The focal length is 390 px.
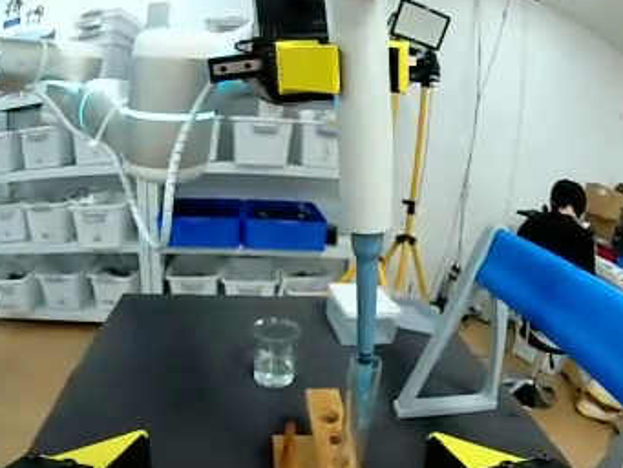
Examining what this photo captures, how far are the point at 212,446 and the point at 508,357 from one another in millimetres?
2301

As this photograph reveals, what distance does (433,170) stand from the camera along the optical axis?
8.369 ft

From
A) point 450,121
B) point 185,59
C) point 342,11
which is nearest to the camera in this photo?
point 342,11

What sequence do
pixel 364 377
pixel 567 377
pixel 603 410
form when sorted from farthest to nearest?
pixel 567 377 → pixel 603 410 → pixel 364 377

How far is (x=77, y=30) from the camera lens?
5.077 ft

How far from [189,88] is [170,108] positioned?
0.089 feet

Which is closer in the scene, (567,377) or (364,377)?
(364,377)

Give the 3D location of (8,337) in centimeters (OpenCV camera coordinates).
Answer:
(-182.0, 53.2, 172.7)

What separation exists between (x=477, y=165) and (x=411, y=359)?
2.35 metres

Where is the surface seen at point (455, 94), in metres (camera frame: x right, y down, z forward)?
(0.997, -1.005, 2.447)

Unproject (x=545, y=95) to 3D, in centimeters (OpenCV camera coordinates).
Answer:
(184.7, -118.2, 254.0)

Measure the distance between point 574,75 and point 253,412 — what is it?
3.51 m

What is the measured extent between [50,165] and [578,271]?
7.330ft

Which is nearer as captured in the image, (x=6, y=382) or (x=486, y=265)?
(x=486, y=265)

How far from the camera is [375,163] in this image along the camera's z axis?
0.17 m

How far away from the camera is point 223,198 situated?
2390 millimetres

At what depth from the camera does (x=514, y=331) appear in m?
2.49

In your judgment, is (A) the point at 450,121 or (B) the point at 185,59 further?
(A) the point at 450,121

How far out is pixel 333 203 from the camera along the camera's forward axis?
2.53m

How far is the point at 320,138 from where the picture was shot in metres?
1.86

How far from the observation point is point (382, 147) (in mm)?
167

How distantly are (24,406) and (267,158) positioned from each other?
1636mm

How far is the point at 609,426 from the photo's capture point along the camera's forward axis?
4.735 feet
